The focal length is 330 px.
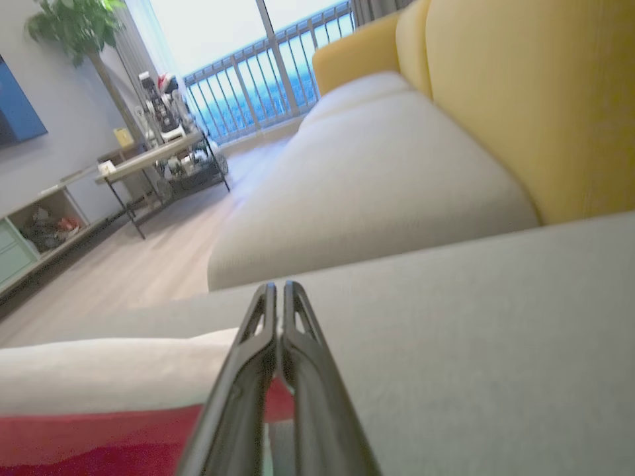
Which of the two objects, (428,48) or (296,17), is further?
(296,17)

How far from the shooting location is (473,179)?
1.826 ft

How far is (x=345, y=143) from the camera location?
36.96 inches

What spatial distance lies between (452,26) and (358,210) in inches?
27.64

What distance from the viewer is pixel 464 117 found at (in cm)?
92.0

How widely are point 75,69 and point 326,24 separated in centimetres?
249.6

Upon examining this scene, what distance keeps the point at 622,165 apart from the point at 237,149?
13.132ft

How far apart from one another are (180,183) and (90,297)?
149.0 cm

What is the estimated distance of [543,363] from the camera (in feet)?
0.662

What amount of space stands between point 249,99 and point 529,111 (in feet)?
12.740

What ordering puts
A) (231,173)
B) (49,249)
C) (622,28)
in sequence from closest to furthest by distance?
(622,28) → (49,249) → (231,173)

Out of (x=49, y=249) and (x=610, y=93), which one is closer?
(x=610, y=93)

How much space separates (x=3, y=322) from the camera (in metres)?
1.614

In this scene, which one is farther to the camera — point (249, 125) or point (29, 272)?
point (249, 125)

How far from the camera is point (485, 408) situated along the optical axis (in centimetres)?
18.6

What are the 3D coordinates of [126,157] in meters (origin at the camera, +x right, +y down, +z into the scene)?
(-1.750, -0.749, 2.856)

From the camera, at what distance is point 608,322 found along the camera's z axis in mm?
215

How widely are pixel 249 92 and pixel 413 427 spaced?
4.228 metres

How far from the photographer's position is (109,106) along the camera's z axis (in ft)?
10.498

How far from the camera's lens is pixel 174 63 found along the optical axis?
12.575ft

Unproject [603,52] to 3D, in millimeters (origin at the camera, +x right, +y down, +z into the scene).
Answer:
(299, -194, 379)

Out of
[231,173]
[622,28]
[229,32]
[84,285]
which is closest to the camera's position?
[622,28]

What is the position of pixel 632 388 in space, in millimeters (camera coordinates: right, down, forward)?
(163, 78, 176)
